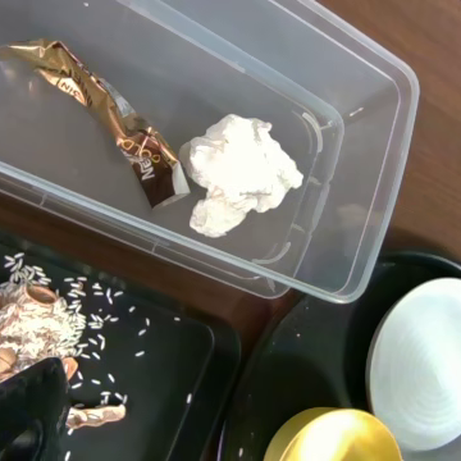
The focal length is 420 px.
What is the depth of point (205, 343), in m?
0.34
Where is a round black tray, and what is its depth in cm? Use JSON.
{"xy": [305, 372], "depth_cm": 36.7}
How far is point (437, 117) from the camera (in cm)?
46.3
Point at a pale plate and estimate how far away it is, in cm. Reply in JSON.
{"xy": [444, 325], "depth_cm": 42.6}
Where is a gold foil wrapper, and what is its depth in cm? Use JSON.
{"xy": [142, 146], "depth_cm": 29.8}
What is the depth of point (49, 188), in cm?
21.7
